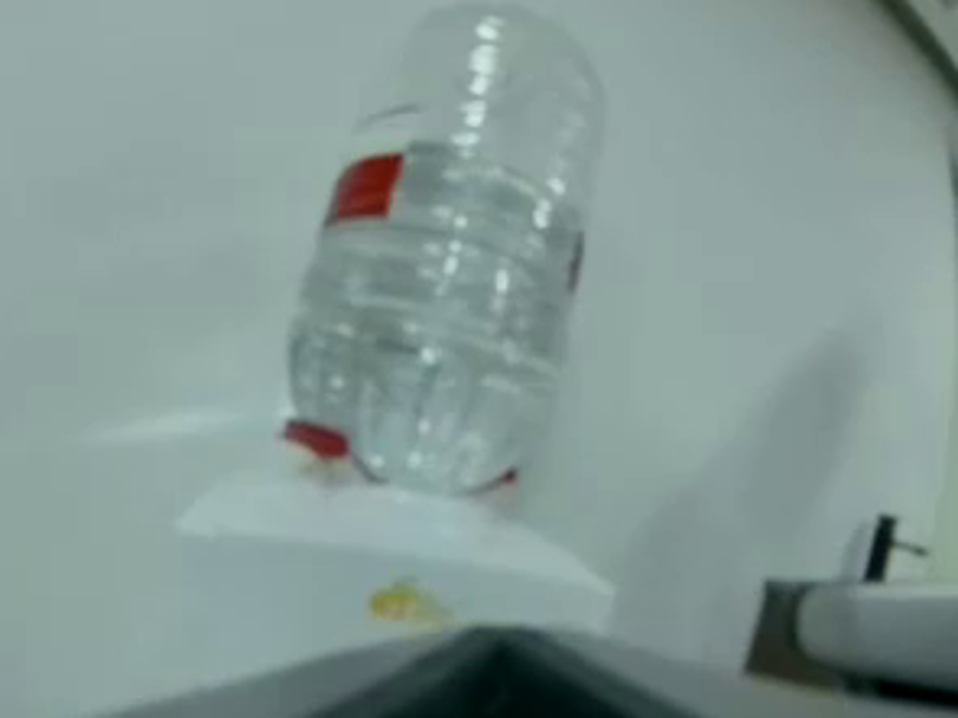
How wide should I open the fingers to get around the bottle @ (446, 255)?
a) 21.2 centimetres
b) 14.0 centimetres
a
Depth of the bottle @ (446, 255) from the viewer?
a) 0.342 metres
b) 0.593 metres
a
